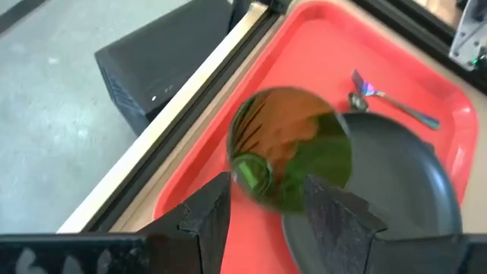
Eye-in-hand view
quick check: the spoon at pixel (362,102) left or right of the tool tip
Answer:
right
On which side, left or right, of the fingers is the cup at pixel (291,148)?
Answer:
right
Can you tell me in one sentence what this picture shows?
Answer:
A gripper is over a red tray that holds a dark round dish, a shiny brownish-green round object and a small utensil, with a black boxy object off to the side.
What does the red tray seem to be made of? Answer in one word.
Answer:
Plastic
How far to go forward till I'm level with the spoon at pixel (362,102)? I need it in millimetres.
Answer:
269 mm
